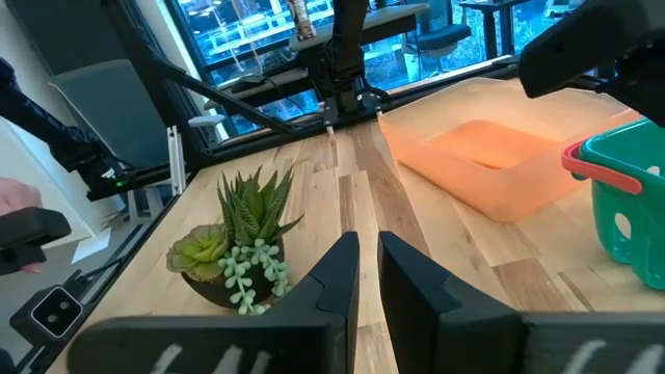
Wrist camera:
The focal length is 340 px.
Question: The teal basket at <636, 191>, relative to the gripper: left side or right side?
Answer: right

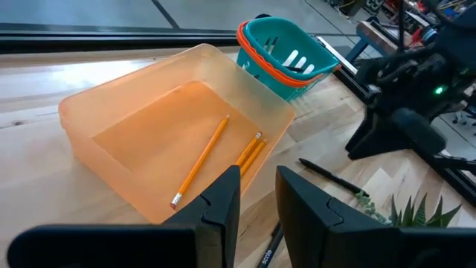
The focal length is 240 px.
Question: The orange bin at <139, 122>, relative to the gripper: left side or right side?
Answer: left

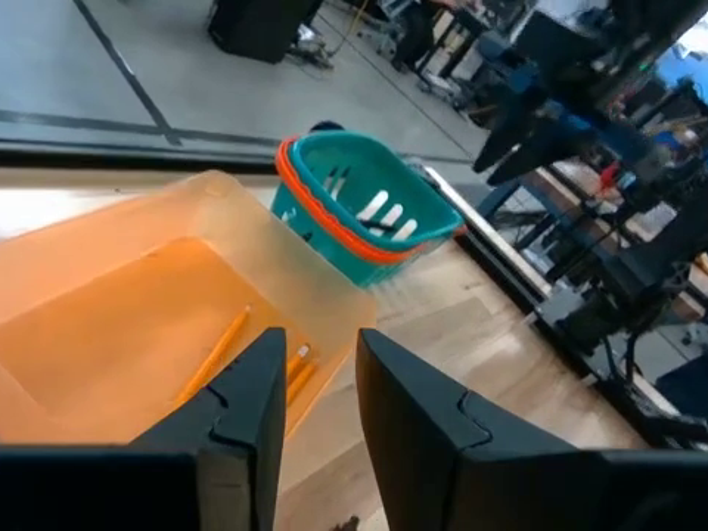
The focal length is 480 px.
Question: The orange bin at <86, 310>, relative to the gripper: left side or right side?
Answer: left

